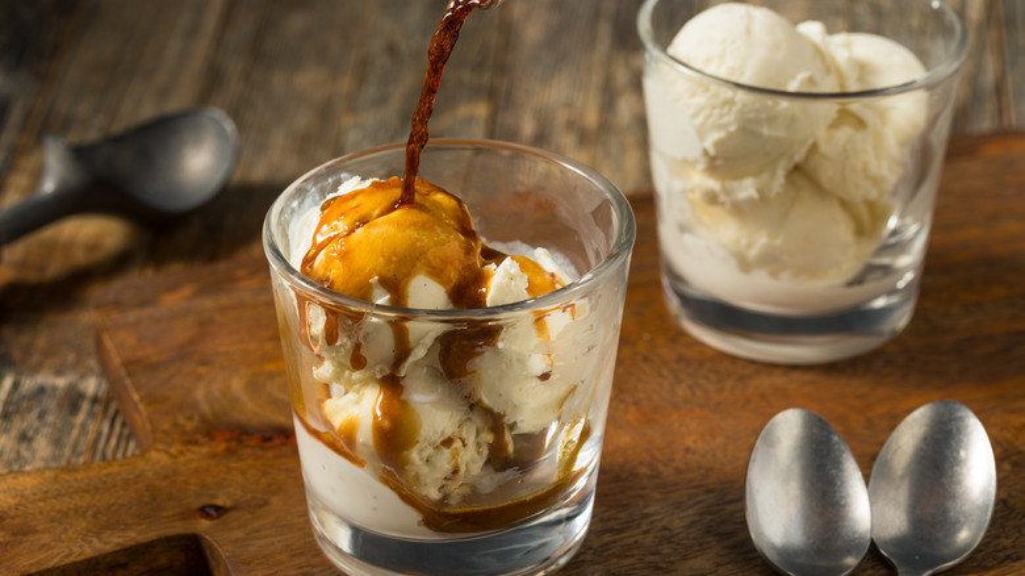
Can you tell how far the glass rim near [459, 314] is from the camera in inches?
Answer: 15.0
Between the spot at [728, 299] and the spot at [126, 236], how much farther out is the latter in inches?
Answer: 5.8
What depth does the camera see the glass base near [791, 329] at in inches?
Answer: 20.8
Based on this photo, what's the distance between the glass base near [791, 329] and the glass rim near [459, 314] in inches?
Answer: 6.8
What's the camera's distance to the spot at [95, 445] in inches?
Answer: 22.3
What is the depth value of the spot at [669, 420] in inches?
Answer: 19.6
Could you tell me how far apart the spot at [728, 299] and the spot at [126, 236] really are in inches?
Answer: 10.0
